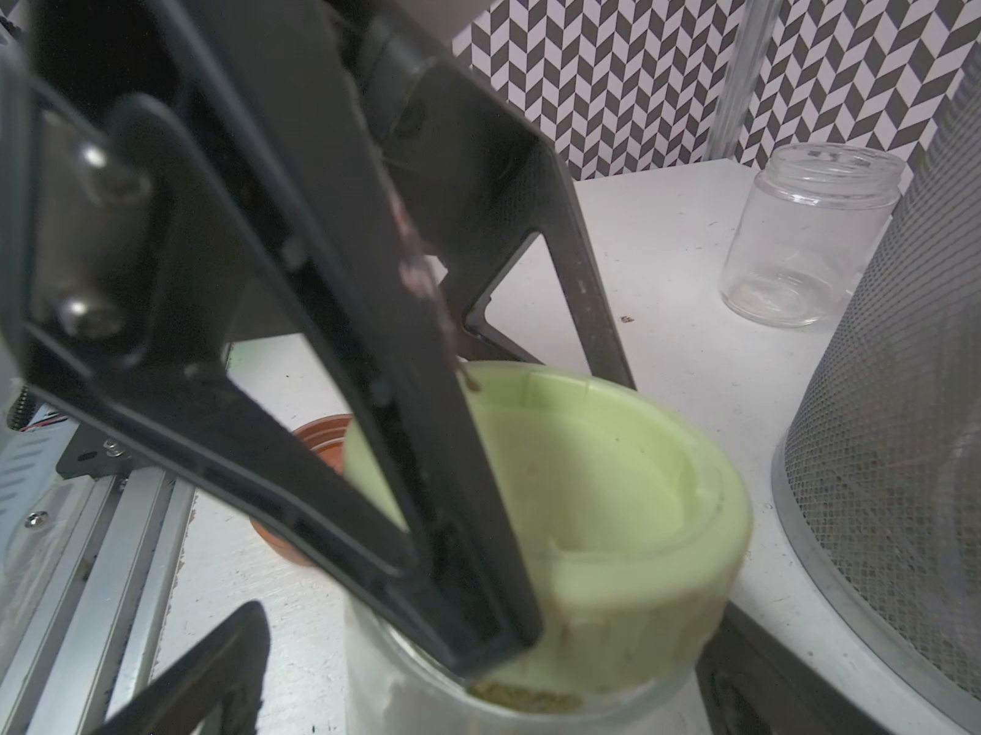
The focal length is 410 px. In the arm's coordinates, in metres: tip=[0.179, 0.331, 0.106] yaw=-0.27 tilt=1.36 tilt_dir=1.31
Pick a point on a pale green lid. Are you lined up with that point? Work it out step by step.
Pale green lid: at (619, 636)
Spot straight below the gripper: (442, 730)
Gap right in the picture ≈ 0.024 m
Gap up in the picture ≈ -0.020 m (as if seen from straight overhead; perspective puts the point's pixel above the landing spot)
Picture right, in the arm's axes = (cos(yaw), sin(yaw)) = (cos(-0.27), sin(-0.27)) = (0.964, -0.267)
Picture up, in the arm's axes = (-sin(yaw), cos(yaw)) = (0.267, 0.964)
Move = gap right × picture right + gap up × picture up = 0.024 × (0.964, -0.267) + (-0.020) × (0.267, 0.964) = (0.018, -0.026) m
Target = tip + move = (0.179, 0.331) + (0.018, -0.026) = (0.197, 0.305) m
Length of the move = √(0.018² + (-0.026)²) = 0.032 m
Lined up (within 0.02 m)? 0.032 ≥ 0.02, so no
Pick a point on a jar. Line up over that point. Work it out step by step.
Jar: at (823, 197)
Spot straight below the gripper: (442, 730)
Gap right in the picture ≈ 0.260 m
Gap up in the picture ≈ 0.249 m
Picture right, in the arm's axes = (cos(yaw), sin(yaw)) = (cos(-0.27), sin(-0.27)) = (0.964, -0.267)
Picture up, in the arm's axes = (-sin(yaw), cos(yaw)) = (0.267, 0.964)
Move = gap right × picture right + gap up × picture up = 0.260 × (0.964, -0.267) + 0.249 × (0.267, 0.964) = (0.317, 0.171) m
Target = tip + move = (0.179, 0.331) + (0.317, 0.171) = (0.496, 0.502) m
Length of the move = √(0.317² + 0.171²) = 0.360 m
Lined up before moving (within 0.02 m)? 0.360 ≥ 0.02, so no
